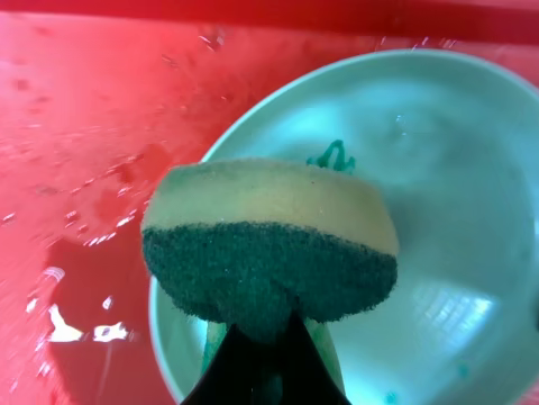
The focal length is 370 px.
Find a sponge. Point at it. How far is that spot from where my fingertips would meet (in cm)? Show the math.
Where the fingertips would meet: at (267, 332), depth ≈ 9.5 cm
Sponge: at (271, 243), depth ≈ 7.4 cm
Forward = object depth - fingertip depth = 7.4 - 9.5 = -2.1 cm
Right of the fingertips ≈ 0.1 cm
Down from the fingertips ≈ -2.6 cm
Distance = √(forward² + right² + down²) = √((-2.1)² + 0.1² + (-2.6)²) = 3.3 cm
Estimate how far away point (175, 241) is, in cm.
7.5
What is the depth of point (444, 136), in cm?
14.9
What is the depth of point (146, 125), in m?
0.13
